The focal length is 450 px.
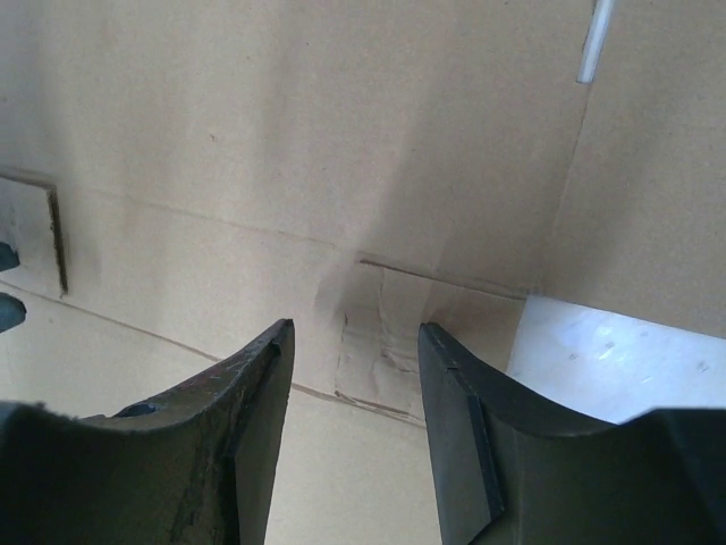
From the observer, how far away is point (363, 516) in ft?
0.622

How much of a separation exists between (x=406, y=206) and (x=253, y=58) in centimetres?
7.0

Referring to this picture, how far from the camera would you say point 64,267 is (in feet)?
0.683

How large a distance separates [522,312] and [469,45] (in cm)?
8.0

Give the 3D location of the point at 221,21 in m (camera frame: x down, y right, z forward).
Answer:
(-0.084, -0.047, 0.145)

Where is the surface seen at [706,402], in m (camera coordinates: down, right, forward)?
(0.037, 0.101, 0.129)

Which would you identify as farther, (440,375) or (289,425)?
(289,425)

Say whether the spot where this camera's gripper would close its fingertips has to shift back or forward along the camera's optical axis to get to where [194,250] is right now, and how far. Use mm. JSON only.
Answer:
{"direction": "forward", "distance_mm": 29}

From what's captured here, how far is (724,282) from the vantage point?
11.8cm

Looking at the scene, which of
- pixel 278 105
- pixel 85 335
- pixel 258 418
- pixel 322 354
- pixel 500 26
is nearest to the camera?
pixel 258 418

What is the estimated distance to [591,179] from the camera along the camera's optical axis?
122 millimetres

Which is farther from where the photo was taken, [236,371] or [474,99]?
[474,99]

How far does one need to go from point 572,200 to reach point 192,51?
134mm

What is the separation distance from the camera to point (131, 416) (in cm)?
7.2

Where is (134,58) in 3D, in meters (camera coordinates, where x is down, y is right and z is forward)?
(-0.080, -0.084, 0.161)

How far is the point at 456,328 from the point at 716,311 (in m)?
0.072

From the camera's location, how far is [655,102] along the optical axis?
11.2cm

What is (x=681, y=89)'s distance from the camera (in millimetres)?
109

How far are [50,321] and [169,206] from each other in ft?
0.358

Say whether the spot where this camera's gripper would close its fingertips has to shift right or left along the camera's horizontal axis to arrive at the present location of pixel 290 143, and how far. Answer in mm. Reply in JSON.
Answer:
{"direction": "left", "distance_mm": 21}

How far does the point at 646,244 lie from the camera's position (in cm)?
12.2

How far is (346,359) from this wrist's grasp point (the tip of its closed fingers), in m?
0.022

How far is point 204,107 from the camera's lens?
0.157 meters

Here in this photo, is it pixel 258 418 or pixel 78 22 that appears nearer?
pixel 258 418

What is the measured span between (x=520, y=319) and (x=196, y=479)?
0.109m

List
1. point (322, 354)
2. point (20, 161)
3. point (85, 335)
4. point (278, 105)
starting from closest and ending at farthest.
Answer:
point (278, 105)
point (322, 354)
point (20, 161)
point (85, 335)

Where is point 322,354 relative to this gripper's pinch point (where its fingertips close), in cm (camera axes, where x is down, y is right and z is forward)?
(1.0, -1.2, 2.2)
